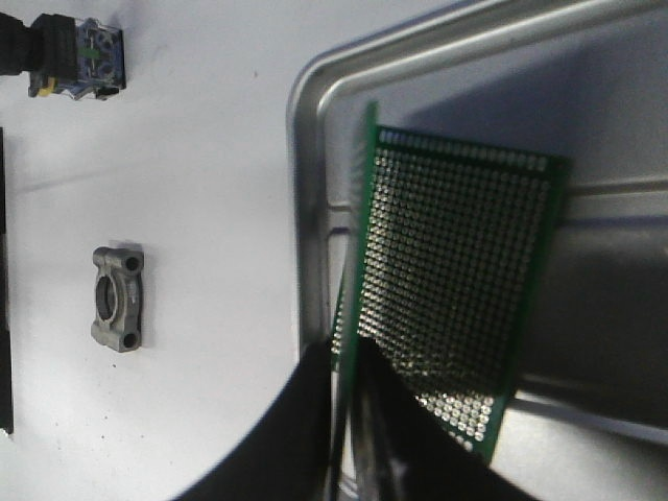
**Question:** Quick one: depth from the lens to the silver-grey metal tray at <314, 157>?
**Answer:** The camera is 17.5 centimeters from the silver-grey metal tray at <314, 157>.

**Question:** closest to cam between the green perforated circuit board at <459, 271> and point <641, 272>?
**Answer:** I'd say point <641, 272>.

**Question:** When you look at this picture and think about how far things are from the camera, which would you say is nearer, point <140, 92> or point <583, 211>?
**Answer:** Should be point <583, 211>.

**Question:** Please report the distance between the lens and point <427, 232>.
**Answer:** 14.5 centimeters or so.

